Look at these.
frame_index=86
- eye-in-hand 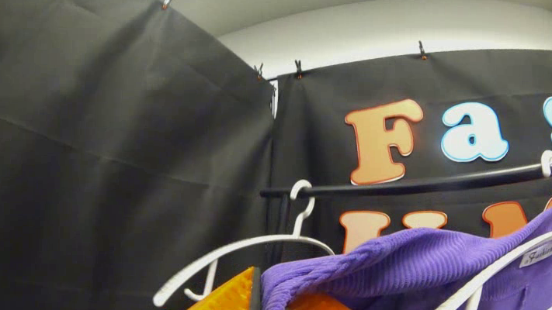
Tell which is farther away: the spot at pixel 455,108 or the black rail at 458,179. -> The spot at pixel 455,108, I'd say.
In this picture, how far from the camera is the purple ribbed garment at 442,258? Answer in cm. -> Looks like 10.6 cm.
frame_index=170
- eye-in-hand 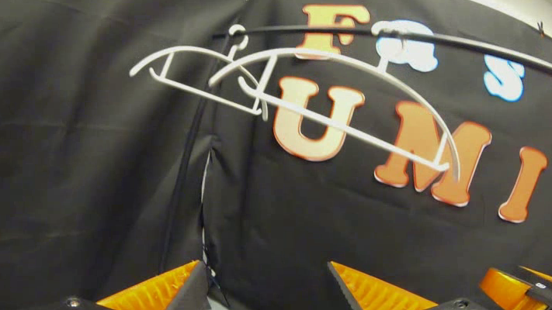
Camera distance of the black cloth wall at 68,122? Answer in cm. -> Around 54.6 cm.
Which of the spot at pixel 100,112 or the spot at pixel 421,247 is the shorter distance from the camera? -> The spot at pixel 100,112.
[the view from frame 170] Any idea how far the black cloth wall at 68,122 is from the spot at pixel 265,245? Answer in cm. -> Roughly 98.1 cm in a straight line.
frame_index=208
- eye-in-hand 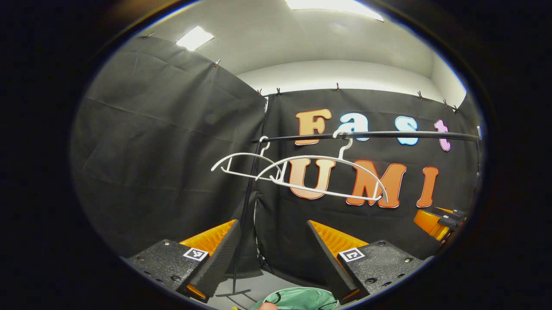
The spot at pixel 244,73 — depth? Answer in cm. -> About 214.5 cm from the camera.
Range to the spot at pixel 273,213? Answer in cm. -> I'd estimate 84.1 cm.
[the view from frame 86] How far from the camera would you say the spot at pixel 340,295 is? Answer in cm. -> 10.8 cm from the camera.
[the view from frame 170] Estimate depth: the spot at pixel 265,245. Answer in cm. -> I'd say 108.7 cm.
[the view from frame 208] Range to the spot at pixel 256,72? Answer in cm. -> Roughly 204.2 cm.
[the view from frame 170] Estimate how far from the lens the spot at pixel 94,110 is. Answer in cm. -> About 61.3 cm.
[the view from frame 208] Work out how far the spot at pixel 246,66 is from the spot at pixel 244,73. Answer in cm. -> Around 21.4 cm.
